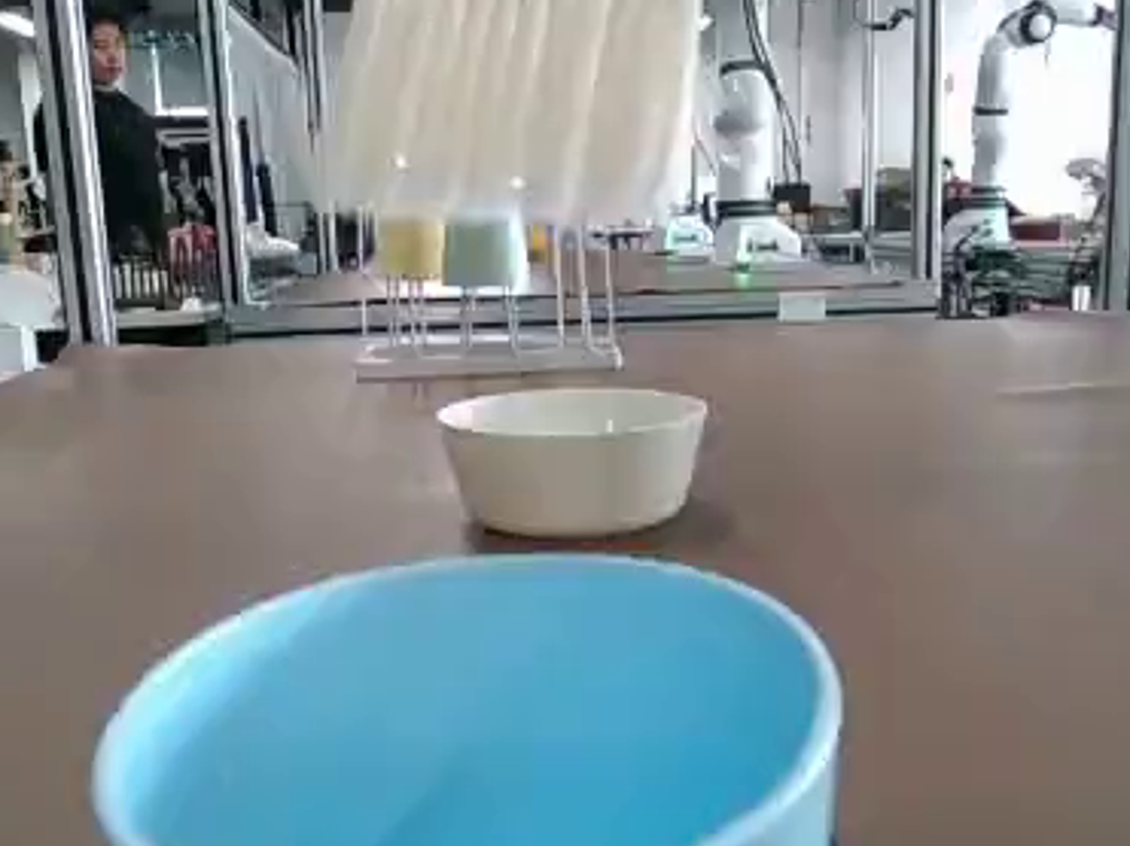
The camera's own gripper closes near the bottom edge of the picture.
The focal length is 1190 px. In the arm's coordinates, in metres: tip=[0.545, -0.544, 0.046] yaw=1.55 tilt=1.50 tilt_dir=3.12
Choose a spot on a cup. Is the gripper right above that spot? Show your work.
Cup: pixel (476, 844)
Going straight down, the gripper lands at: (524, 844)
Gap right in the image: about -0.005 m
Gap up in the image: about -0.008 m
Image right, in the arm's axes = (cos(yaw), sin(yaw)) = (cos(1.55), sin(1.55)) = (0.021, 1.000)
Image up, in the arm's axes = (-sin(yaw), cos(yaw)) = (-1.000, 0.021)
Move = gap right * image right + gap up * image up = -0.005 * (0.021, 1.000) + (-0.008) * (-1.000, 0.021) = (0.008, -0.005) m
New position = tip + move = (0.545, -0.544) + (0.008, -0.005) = (0.553, -0.549) m
Distance to move = sqrt(0.008^2 + (-0.005)^2) = 0.009 m
Lined up (within 0.02 m)? 0.009 < 0.02, so yes
